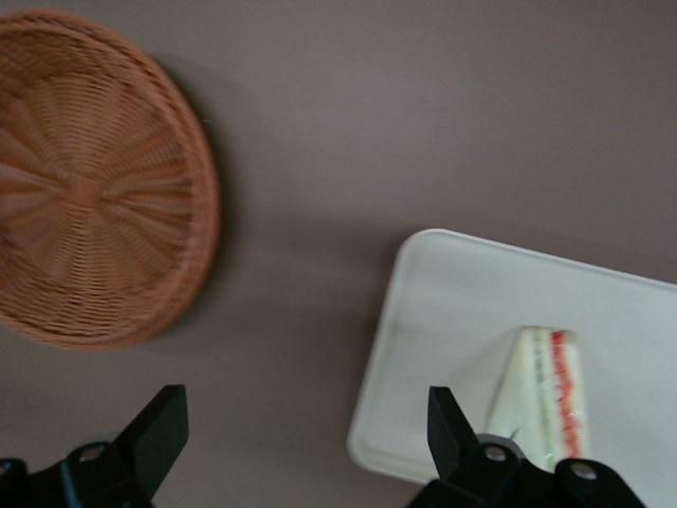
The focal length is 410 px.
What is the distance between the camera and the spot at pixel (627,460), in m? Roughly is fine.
It's roughly 0.40 metres from the lens.

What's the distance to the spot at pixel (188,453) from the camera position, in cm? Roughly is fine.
It's roughly 46 centimetres from the lens.

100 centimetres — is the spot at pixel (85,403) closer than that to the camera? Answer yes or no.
yes

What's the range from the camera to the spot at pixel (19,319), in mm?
Looks like 395 millimetres.

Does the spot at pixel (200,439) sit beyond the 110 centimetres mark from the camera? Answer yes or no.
no

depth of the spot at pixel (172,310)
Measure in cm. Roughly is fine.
The spot at pixel (172,310) sits about 37 centimetres away.

